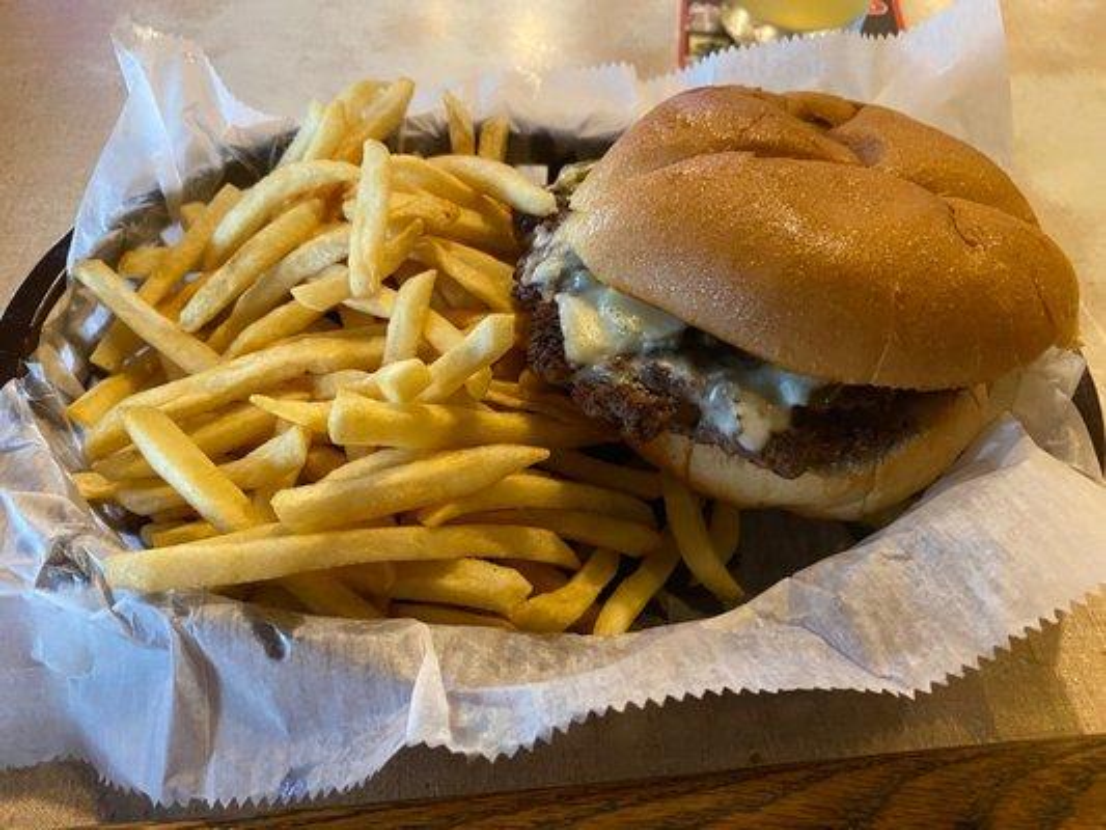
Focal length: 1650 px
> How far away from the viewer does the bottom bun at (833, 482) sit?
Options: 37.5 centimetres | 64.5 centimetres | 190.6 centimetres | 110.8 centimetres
37.5 centimetres
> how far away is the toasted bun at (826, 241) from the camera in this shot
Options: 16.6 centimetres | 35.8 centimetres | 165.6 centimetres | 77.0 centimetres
35.8 centimetres
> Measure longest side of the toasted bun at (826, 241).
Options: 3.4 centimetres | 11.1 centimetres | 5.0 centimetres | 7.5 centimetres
11.1 centimetres
